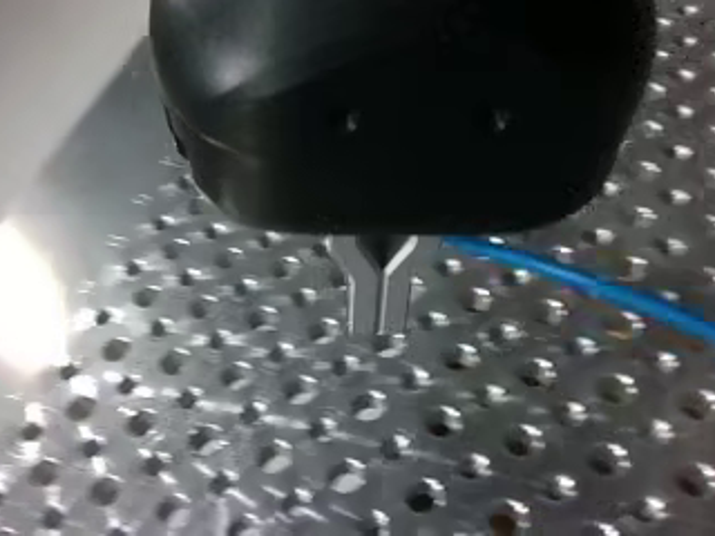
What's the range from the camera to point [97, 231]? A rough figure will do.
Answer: I'd estimate 24 cm.
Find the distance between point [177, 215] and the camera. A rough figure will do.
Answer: Around 24 cm.
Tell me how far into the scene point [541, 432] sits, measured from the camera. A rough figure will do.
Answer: Around 17 cm.
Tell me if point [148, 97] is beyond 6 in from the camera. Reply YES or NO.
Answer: YES.
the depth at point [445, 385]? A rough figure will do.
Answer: 18 cm.
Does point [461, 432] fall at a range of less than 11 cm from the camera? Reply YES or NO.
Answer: NO.
